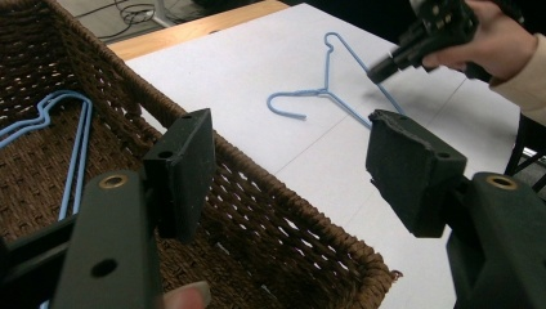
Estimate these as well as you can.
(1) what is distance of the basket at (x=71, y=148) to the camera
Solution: 29.3 centimetres
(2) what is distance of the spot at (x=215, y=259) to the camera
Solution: 23.7 centimetres
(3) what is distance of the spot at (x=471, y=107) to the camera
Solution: 45.0 centimetres
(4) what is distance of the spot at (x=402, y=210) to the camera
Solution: 9.2 centimetres
